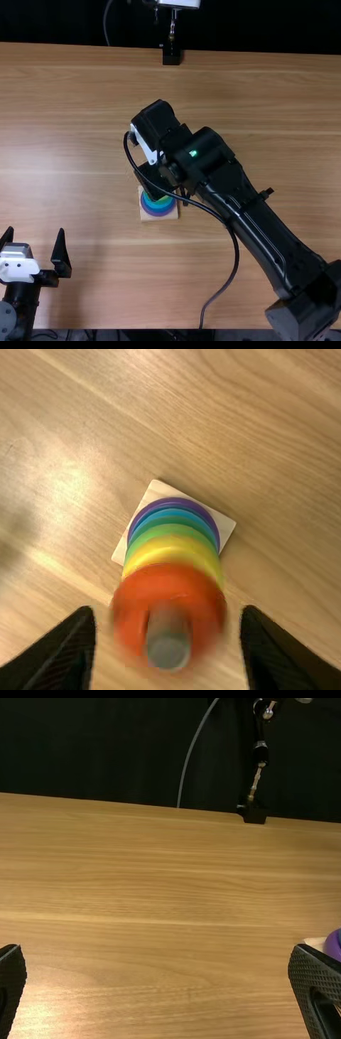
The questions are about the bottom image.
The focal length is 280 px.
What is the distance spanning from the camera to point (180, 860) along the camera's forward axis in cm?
43.7

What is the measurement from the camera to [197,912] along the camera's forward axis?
34.3 centimetres

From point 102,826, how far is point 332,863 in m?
0.412

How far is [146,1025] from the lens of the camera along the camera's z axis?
0.722ft

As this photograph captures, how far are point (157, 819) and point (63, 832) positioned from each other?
18.5cm

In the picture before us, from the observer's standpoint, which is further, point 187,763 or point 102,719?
point 187,763

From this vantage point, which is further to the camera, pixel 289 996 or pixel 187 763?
pixel 187 763

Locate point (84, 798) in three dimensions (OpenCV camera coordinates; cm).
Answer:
(-20.5, -16.8, 65.3)

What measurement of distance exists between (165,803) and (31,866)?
393 millimetres

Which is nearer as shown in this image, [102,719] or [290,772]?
[102,719]

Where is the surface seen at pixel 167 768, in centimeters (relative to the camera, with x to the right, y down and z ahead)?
(-0.8, -23.0, 63.9)

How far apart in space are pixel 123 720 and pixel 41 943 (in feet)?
1.625

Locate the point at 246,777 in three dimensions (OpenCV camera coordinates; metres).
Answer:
(0.180, -0.218, 0.673)

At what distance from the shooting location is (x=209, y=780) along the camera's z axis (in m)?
0.666

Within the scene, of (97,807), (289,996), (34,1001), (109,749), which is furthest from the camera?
(109,749)

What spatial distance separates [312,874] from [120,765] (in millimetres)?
450

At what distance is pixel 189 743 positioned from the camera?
0.616 m

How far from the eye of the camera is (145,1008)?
23.1cm

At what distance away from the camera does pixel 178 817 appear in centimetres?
57.6

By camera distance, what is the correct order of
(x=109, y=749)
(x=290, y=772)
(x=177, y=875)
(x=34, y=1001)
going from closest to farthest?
1. (x=34, y=1001)
2. (x=177, y=875)
3. (x=109, y=749)
4. (x=290, y=772)

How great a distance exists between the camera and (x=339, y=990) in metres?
0.066

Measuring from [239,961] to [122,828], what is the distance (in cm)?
31.2

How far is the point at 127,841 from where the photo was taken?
1.525 ft
